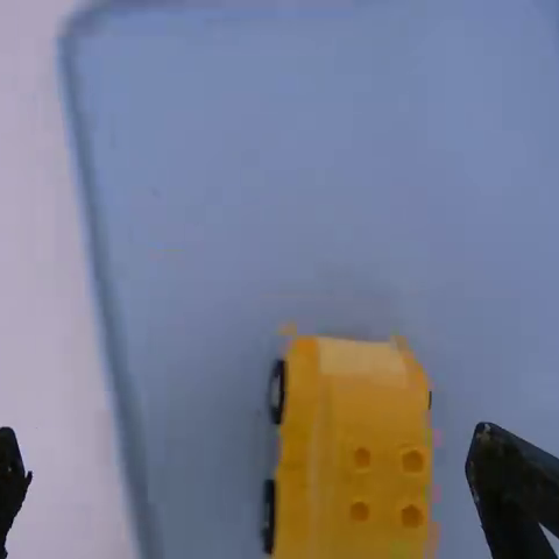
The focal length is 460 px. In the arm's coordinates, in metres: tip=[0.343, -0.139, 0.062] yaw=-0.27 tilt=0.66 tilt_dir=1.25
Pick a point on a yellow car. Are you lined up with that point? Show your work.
Yellow car: pixel (358, 408)
Going straight down, the gripper lands at: (238, 415)
Offset right in the picture ≈ 0.036 m
Offset up in the picture ≈ 0.006 m
Picture right, in the arm's axes = (cos(yaw), sin(yaw)) = (cos(-0.27), sin(-0.27)) = (0.964, -0.267)
Picture up, in the arm's axes = (-sin(yaw), cos(yaw)) = (0.267, 0.964)
Move = offset right × picture right + offset up × picture up = 0.036 × (0.964, -0.267) + 0.006 × (0.267, 0.964) = (0.036, -0.004) m
Target = tip + move = (0.343, -0.139) + (0.036, -0.004) = (0.379, -0.143) m
Length of the move = √(0.036² + (-0.004)²) = 0.036 m
Lined up (within 0.02 m)? 0.036 ≥ 0.02, so no
